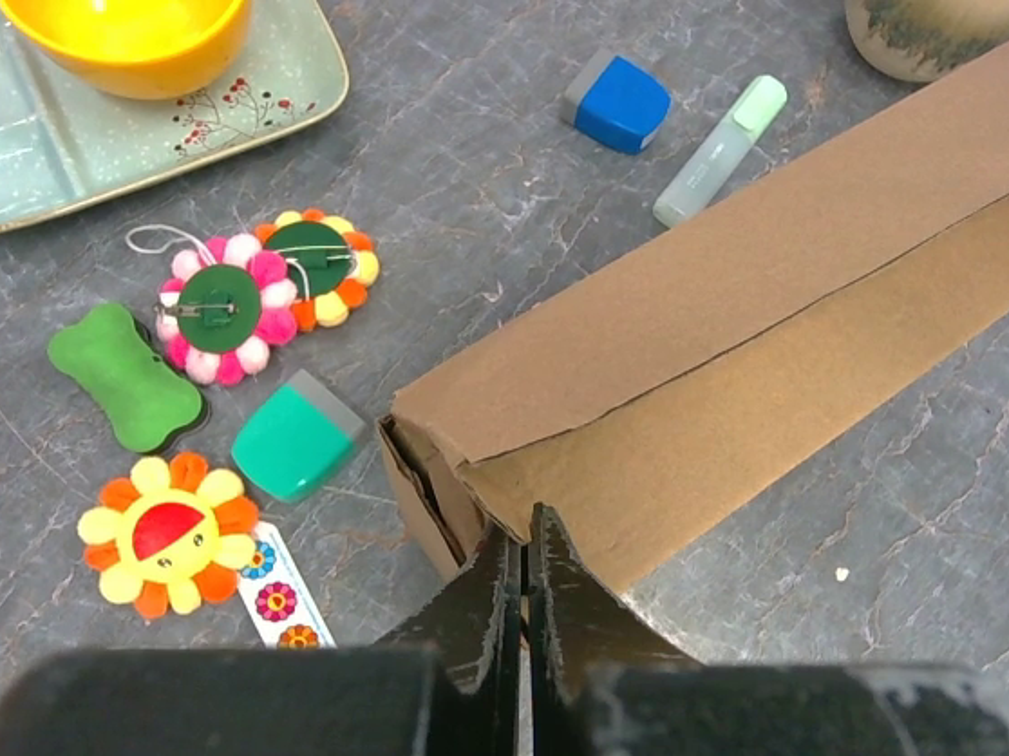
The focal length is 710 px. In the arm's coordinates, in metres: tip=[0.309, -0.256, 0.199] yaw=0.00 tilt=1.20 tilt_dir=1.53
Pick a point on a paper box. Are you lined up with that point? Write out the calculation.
Paper box: at (617, 396)
Where the gripper would land if it went straight down: (492, 603)
Gap right in the picture ≈ 0.017 m
Gap up in the picture ≈ 0.024 m
Picture right, in the arm's axes = (cos(yaw), sin(yaw)) = (cos(0.00), sin(0.00)) = (1.000, 0.000)
Picture up, in the arm's axes = (-sin(yaw), cos(yaw)) = (0.000, 1.000)
Move = gap right * picture right + gap up * picture up = 0.017 * (1.000, 0.000) + 0.024 * (0.000, 1.000) = (0.017, 0.024) m
Goal = tip + move = (0.309, -0.256) + (0.017, 0.024) = (0.326, -0.232) m
Distance to move = sqrt(0.017^2 + 0.024^2) = 0.029 m
Lined up (within 0.02 m)? 0.029 >= 0.02, so no
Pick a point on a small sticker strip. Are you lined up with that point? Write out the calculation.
Small sticker strip: at (275, 595)
Where the gripper would land if it went straight down: (492, 603)
Gap right in the picture ≈ -0.097 m
Gap up in the picture ≈ 0.002 m
Picture right, in the arm's axes = (cos(yaw), sin(yaw)) = (cos(0.00), sin(0.00)) = (1.000, 0.000)
Picture up, in the arm's axes = (-sin(yaw), cos(yaw)) = (0.000, 1.000)
Move = gap right * picture right + gap up * picture up = -0.097 * (1.000, 0.000) + 0.002 * (0.000, 1.000) = (-0.097, 0.002) m
Goal = tip + move = (0.309, -0.256) + (-0.097, 0.002) = (0.212, -0.254) m
Distance to move = sqrt((-0.097)^2 + 0.002^2) = 0.097 m
Lined up (within 0.02 m)? 0.097 >= 0.02, so no
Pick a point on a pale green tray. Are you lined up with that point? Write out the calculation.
Pale green tray: at (42, 145)
Where the gripper would land if it went straight down: (492, 603)
Gap right in the picture ≈ -0.229 m
Gap up in the picture ≈ 0.219 m
Picture right, in the arm's axes = (cos(yaw), sin(yaw)) = (cos(0.00), sin(0.00)) = (1.000, 0.000)
Picture up, in the arm's axes = (-sin(yaw), cos(yaw)) = (0.000, 1.000)
Move = gap right * picture right + gap up * picture up = -0.229 * (1.000, 0.000) + 0.219 * (0.000, 1.000) = (-0.229, 0.219) m
Goal = tip + move = (0.309, -0.256) + (-0.229, 0.219) = (0.080, -0.037) m
Distance to move = sqrt((-0.229)^2 + 0.219^2) = 0.317 m
Lined up (within 0.02 m)? 0.317 >= 0.02, so no
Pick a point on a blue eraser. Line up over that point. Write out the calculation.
Blue eraser: at (617, 103)
Where the gripper would land if it went straight down: (492, 603)
Gap right in the picture ≈ 0.063 m
Gap up in the picture ≈ 0.264 m
Picture right, in the arm's axes = (cos(yaw), sin(yaw)) = (cos(0.00), sin(0.00)) = (1.000, 0.000)
Picture up, in the arm's axes = (-sin(yaw), cos(yaw)) = (0.000, 1.000)
Move = gap right * picture right + gap up * picture up = 0.063 * (1.000, 0.000) + 0.264 * (0.000, 1.000) = (0.063, 0.264) m
Goal = tip + move = (0.309, -0.256) + (0.063, 0.264) = (0.372, 0.008) m
Distance to move = sqrt(0.063^2 + 0.264^2) = 0.271 m
Already lined up (within 0.02 m)? 0.271 >= 0.02, so no
